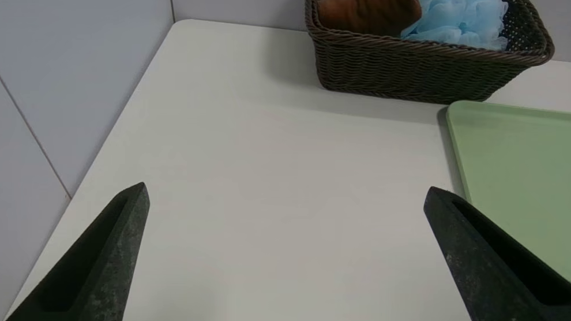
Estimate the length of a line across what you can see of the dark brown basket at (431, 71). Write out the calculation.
Actual span ≈ 27.6 cm
Edge pixels: (315, 50), (553, 50)
Span in pixels = 553 − 315 = 238 px
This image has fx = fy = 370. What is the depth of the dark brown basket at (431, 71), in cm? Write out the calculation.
Depth = focal length × actual span ÷ span in pixels = 370 × 27.6 ÷ 238 = 42.9 cm
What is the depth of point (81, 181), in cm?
42.1
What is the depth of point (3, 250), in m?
0.310
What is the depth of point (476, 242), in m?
0.094
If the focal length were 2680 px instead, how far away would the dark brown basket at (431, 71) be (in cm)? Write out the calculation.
Depth = focal length × actual span ÷ span in pixels = 2680 × 27.6 ÷ 238 = 310.8 cm
